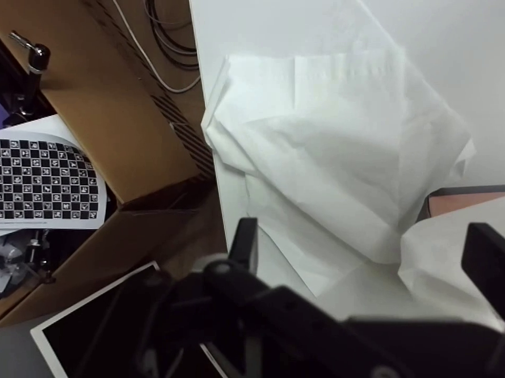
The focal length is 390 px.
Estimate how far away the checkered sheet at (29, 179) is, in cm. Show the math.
True span: about 21.0 cm
Edges: (29, 132), (29, 228)
Apparent span = 228 - 132 = 96 px
Depth = focal length * true span / apparent span = 390 * 21.0 / 96 = 85.3 cm
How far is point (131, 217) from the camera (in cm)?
84.8
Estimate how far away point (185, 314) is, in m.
0.11
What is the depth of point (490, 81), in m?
0.33
